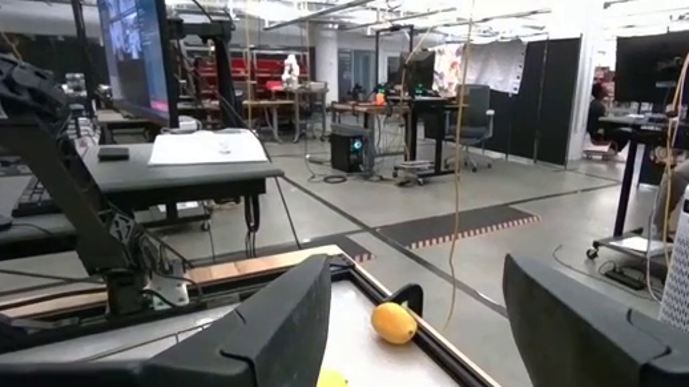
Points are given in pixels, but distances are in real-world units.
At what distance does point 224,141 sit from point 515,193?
12.936 ft

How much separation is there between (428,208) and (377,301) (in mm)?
3435

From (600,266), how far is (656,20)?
366.3cm

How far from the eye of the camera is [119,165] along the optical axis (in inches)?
45.99

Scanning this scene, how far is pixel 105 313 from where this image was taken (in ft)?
2.305

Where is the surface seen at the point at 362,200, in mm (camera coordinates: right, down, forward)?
(189, 68, 4385)

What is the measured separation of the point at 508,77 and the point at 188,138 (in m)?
5.055

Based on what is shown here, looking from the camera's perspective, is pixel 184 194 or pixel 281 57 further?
pixel 281 57

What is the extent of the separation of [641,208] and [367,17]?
3.909m

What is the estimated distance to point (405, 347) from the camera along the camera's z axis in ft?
2.017

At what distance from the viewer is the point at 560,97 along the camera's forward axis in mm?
5174

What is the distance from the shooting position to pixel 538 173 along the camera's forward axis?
17.596 feet

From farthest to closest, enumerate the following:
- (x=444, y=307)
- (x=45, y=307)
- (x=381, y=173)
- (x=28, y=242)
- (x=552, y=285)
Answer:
(x=381, y=173)
(x=444, y=307)
(x=28, y=242)
(x=45, y=307)
(x=552, y=285)

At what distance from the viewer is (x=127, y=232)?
2.074 ft

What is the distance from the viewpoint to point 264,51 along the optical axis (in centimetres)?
567.5

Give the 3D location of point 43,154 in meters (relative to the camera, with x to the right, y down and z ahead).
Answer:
(-0.322, -0.041, 0.490)

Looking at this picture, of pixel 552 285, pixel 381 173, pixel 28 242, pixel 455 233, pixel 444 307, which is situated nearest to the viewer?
pixel 552 285

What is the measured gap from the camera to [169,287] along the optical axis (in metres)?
0.760

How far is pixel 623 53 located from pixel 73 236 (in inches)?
127.37

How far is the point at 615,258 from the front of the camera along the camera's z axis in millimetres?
2883

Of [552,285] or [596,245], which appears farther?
[596,245]

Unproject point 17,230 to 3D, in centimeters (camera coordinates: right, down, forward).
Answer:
(-67.9, 7.8, 95.4)

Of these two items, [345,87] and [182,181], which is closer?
[182,181]
